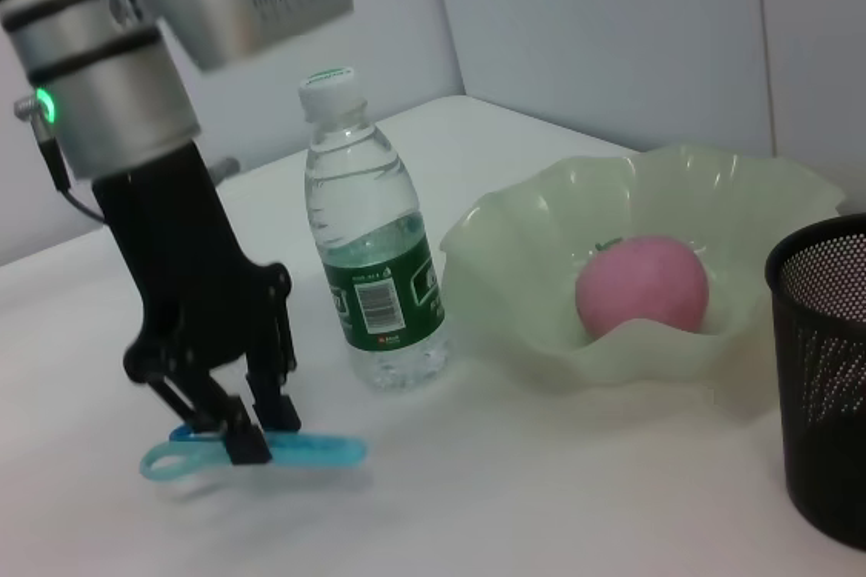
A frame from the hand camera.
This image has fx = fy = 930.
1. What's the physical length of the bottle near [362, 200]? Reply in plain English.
Probably 18.0 cm.
